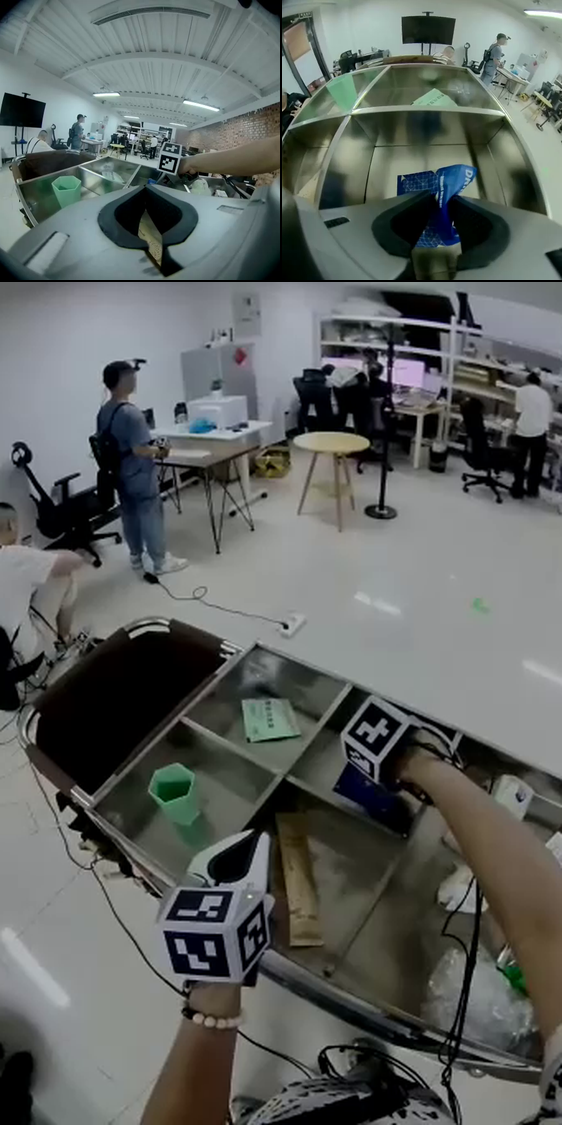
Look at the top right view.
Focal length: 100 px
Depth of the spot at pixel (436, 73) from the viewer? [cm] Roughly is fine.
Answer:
about 26 centimetres
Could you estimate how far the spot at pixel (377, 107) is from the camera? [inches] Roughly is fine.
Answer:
about 5 inches
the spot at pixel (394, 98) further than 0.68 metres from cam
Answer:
no
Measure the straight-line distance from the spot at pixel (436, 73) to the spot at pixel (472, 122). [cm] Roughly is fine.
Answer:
about 22 centimetres
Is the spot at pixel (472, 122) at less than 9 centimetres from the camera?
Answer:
no
